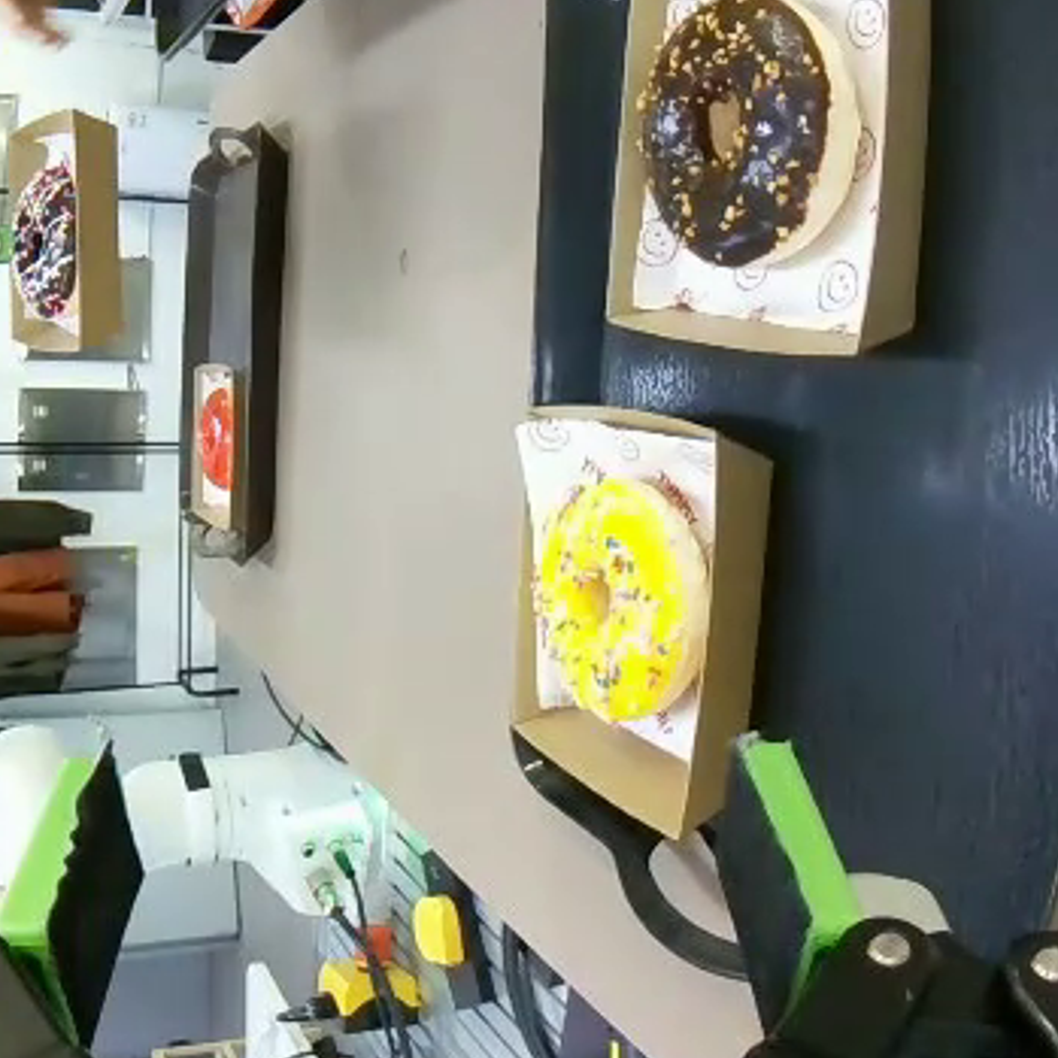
What length does the boxed chocolate donut at 65,213 have?
1) 7 centimeters 2) 31 centimeters 3) 14 centimeters 4) 3 centimeters
3) 14 centimeters

Estimate the distance that separates the yellow donut at 622,565 and the boxed chocolate donut at 65,213.
1) 28 centimeters 2) 40 centimeters
2) 40 centimeters

Which one's further back, the yellow donut at 622,565 or the boxed chocolate donut at 65,213?
1) the boxed chocolate donut 2) the yellow donut
1) the boxed chocolate donut

